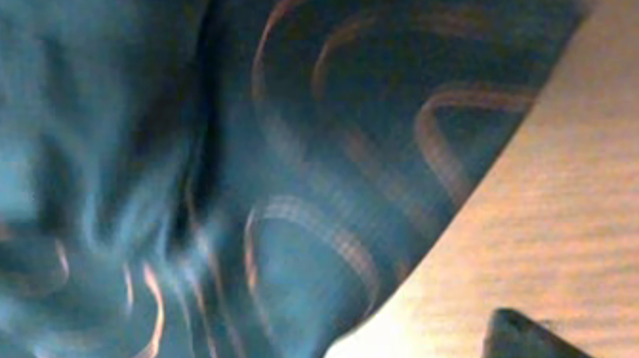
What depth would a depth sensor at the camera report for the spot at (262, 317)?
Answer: 172 millimetres
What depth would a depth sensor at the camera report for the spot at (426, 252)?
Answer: 181 millimetres
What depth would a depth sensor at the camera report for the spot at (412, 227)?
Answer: 172 millimetres
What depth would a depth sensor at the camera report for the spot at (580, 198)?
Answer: 183 millimetres
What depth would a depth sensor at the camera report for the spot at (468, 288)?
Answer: 185 millimetres
